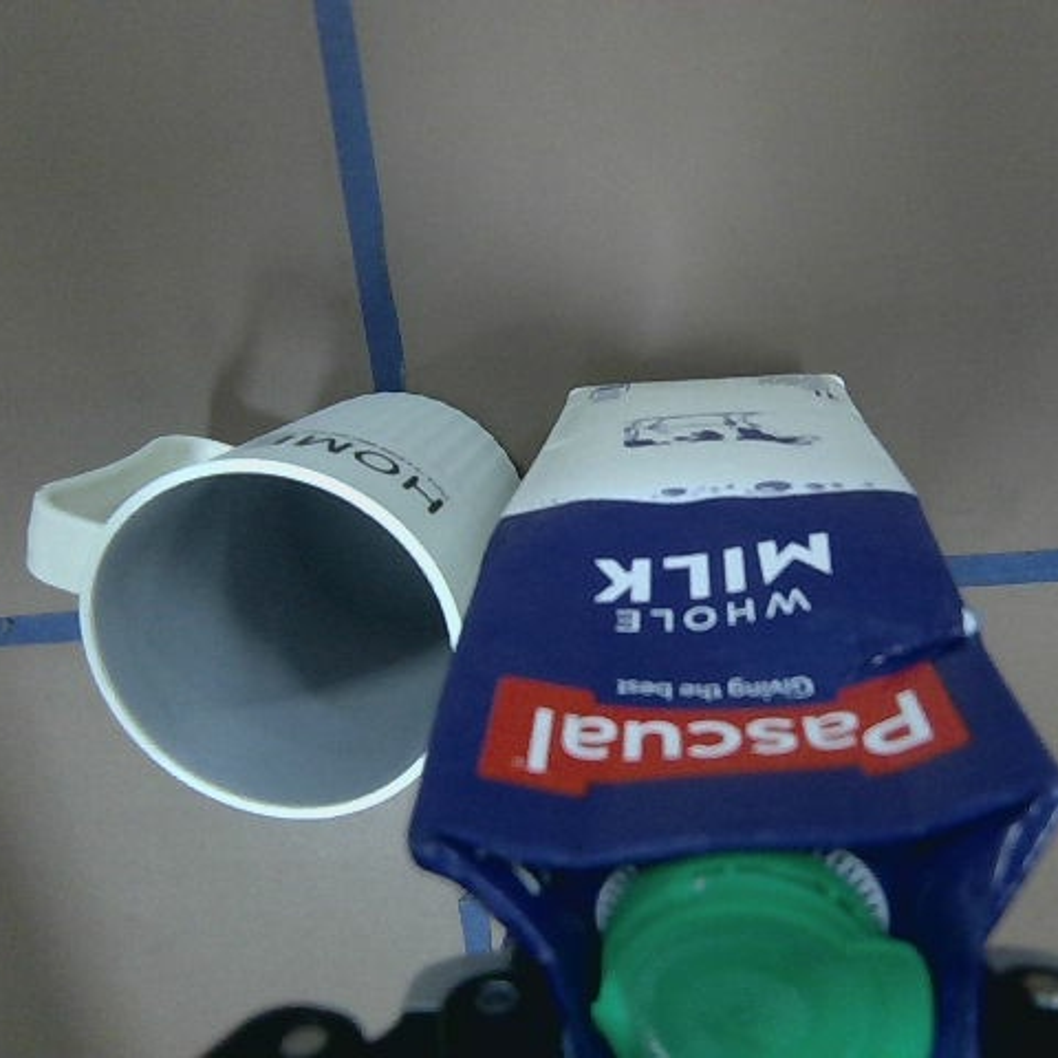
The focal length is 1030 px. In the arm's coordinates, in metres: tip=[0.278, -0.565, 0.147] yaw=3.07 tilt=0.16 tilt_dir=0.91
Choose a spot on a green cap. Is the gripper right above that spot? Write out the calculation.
Green cap: pixel (746, 959)
Where the gripper would land: (722, 600)
Error right in the picture: about 0.004 m
Error up in the picture: about 0.026 m (measured parallel to the ground, though from here the point appears below the landing spot)
Picture right, in the arm's axes = (cos(yaw), sin(yaw)) = (cos(3.07), sin(3.07)) = (-0.997, 0.072)
Picture up, in the arm's axes = (-sin(yaw), cos(yaw)) = (-0.072, -0.997)
Move = error right * picture right + error up * picture up = 0.004 * (-0.997, 0.072) + 0.026 * (-0.072, -0.997) = (-0.006, -0.026) m
Goal = tip + move = (0.278, -0.565) + (-0.006, -0.026) = (0.272, -0.591) m
Distance to move = sqrt((-0.006)^2 + (-0.026)^2) = 0.027 m
Lined up (within 0.02 m)? 0.027 >= 0.02, so no
